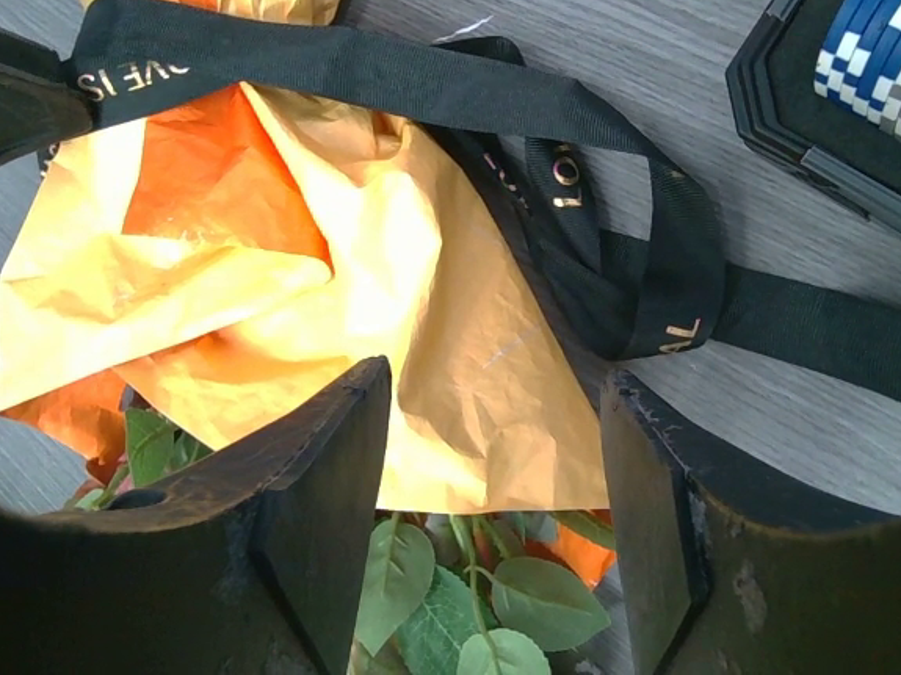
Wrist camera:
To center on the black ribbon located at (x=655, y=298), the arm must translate right.
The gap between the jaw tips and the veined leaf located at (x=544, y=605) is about twelve centimetres.
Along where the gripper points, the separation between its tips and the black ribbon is six centimetres.
